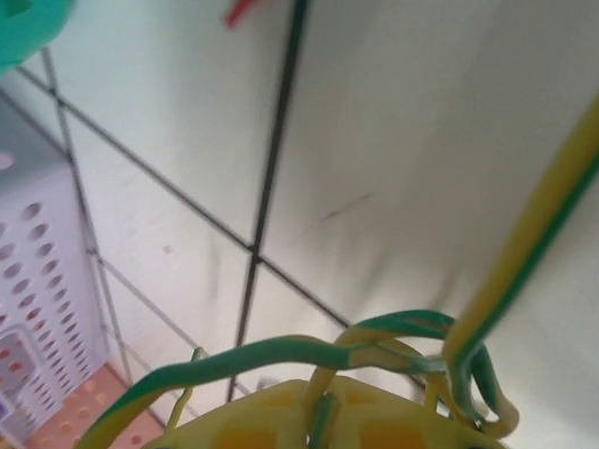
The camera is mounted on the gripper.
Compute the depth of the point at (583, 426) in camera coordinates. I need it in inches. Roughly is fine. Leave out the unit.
4
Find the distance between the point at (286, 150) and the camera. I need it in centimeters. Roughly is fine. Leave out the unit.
11
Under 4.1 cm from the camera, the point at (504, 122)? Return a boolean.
False
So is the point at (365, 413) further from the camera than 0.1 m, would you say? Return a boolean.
False
